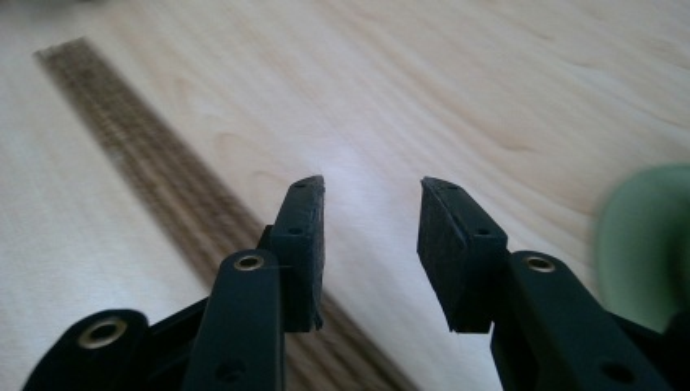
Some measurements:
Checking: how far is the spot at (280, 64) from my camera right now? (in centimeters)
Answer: about 20.9 cm
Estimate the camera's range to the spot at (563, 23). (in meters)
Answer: about 0.258 m
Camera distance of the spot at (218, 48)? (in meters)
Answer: about 0.211 m
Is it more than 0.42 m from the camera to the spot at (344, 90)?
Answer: no
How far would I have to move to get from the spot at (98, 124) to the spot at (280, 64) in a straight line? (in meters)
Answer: about 0.101 m
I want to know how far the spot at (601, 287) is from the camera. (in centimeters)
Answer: about 15.6 cm
